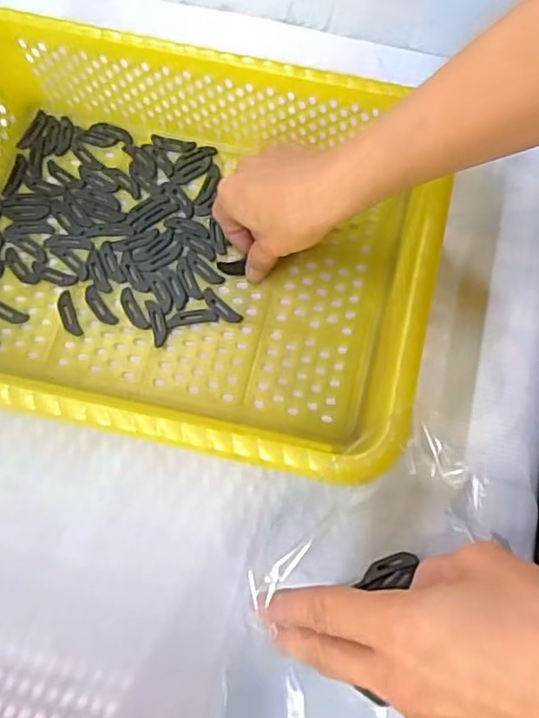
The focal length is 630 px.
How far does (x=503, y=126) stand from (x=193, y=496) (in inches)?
11.89

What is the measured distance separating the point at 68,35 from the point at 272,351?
0.845 ft

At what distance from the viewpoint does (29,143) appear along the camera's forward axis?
509 mm

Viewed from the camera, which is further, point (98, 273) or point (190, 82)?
point (98, 273)

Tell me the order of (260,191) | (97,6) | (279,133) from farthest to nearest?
1. (97,6)
2. (279,133)
3. (260,191)

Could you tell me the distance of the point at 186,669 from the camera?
0.429 metres

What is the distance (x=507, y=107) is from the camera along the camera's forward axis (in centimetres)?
29.3

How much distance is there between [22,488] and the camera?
0.462 m

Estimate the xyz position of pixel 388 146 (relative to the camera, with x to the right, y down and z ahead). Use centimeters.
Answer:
(6.5, -11.7, 32.4)

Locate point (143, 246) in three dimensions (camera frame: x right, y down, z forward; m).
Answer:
(-0.090, -0.088, 0.483)

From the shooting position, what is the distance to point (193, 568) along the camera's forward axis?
0.437 meters

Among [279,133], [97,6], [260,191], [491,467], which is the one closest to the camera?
[260,191]

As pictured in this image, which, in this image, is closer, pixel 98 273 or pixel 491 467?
pixel 491 467

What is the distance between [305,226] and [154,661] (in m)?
0.284

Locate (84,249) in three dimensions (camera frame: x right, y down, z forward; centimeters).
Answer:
(-13.3, -8.7, 48.8)

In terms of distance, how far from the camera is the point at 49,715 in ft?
1.418

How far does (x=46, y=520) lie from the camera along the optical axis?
1.482ft

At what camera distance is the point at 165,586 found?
0.436 metres

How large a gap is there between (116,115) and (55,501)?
0.942ft

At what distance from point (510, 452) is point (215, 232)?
0.870ft

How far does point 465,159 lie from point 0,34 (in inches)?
13.31

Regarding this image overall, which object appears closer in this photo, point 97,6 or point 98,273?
point 98,273

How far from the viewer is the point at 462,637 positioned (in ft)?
0.731
